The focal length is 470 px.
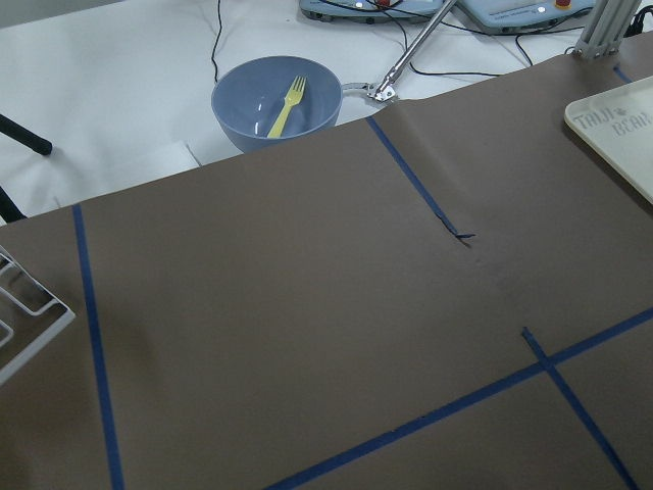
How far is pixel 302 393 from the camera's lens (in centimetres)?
44.8

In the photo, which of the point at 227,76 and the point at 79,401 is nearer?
the point at 79,401

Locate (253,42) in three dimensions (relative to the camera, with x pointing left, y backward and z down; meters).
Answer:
(0.148, -0.956, -0.414)

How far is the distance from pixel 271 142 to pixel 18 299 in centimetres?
35.3

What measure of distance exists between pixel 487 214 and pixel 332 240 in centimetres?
18.9

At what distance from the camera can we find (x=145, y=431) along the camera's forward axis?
1.409 feet

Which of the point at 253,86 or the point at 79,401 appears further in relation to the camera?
the point at 253,86

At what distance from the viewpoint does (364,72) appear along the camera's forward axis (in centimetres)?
89.4

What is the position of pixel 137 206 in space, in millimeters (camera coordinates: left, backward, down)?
(231, -579, -50)

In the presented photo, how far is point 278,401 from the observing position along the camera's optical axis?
444 millimetres

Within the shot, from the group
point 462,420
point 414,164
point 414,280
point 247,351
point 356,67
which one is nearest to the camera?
point 462,420

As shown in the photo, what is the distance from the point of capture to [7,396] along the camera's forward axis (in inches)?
17.63

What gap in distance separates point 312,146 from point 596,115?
0.401 m

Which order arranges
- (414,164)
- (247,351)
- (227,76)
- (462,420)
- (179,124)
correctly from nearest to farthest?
(462,420) → (247,351) → (414,164) → (227,76) → (179,124)

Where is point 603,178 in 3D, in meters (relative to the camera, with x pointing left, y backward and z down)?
(-0.350, -0.599, -0.088)

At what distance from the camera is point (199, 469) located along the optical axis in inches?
16.17

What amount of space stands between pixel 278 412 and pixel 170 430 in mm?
97

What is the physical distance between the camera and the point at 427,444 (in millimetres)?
421

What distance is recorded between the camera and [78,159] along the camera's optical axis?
0.773 metres

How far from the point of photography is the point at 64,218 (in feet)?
1.864

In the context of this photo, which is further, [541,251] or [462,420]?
[541,251]

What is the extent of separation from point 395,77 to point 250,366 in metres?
0.615

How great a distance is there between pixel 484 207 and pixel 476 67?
452 millimetres
